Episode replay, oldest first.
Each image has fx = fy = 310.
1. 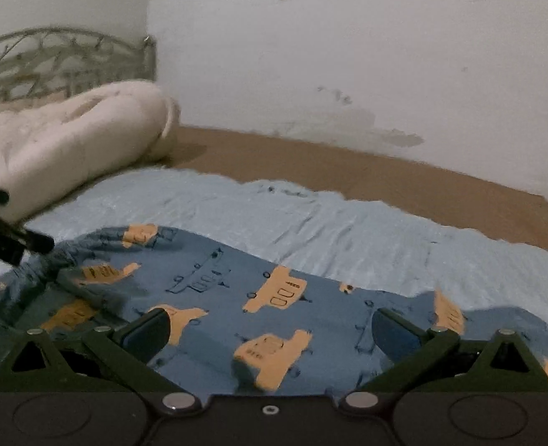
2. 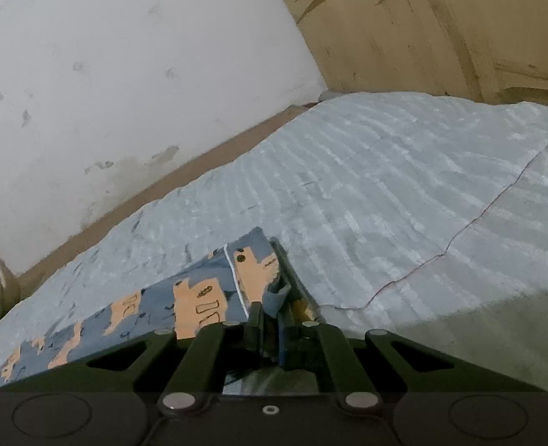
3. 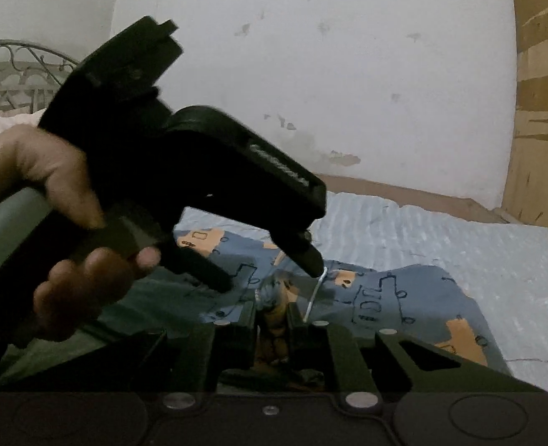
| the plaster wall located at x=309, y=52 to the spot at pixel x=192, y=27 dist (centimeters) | 68.7 |
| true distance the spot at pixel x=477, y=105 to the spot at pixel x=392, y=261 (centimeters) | 130.7 |
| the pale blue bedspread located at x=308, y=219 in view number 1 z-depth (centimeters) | 49.8 |
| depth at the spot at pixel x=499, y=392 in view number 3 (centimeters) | 4.7 |
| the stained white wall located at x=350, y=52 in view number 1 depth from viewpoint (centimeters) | 115.7 |
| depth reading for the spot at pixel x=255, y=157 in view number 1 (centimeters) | 107.7 |
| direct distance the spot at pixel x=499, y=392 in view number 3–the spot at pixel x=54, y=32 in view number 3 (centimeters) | 202.4 |
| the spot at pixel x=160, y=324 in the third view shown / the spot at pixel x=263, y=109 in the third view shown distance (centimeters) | 143.7 |
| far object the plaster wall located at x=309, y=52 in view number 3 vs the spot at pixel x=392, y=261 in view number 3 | plaster wall located at x=309, y=52 in view number 3 |
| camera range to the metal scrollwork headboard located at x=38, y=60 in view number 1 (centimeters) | 104.9 |
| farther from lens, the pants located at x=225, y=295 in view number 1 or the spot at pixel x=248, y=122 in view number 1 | spot at pixel x=248, y=122 in view number 1 |
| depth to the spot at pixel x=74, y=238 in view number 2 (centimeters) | 137.7 |
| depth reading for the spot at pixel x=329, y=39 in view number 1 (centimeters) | 117.3 |
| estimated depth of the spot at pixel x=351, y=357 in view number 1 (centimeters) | 23.1 |
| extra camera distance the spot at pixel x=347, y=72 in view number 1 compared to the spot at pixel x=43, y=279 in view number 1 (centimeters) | 90.8 |
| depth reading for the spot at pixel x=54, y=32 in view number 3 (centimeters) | 116.7 |
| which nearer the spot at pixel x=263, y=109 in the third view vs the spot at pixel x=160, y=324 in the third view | spot at pixel x=160, y=324 in the third view |
